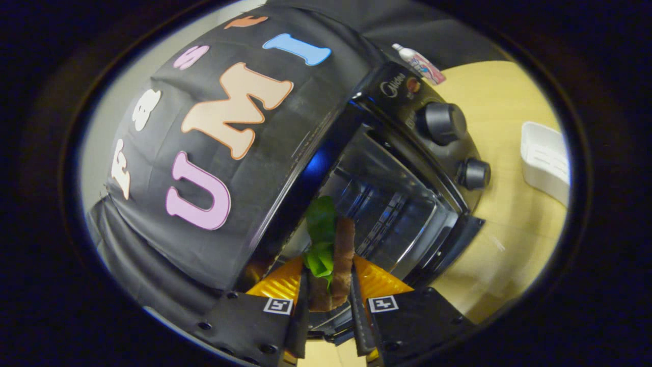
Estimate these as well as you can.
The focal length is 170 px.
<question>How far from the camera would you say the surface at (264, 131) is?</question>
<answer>About 19.3 inches.</answer>
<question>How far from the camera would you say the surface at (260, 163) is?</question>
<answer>About 20.4 inches.</answer>
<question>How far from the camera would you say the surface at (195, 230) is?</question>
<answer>About 20.0 inches.</answer>
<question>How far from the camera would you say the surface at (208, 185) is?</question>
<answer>About 19.1 inches.</answer>
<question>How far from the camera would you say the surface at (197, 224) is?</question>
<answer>About 19.9 inches.</answer>
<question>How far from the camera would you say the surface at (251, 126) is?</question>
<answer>About 18.6 inches.</answer>
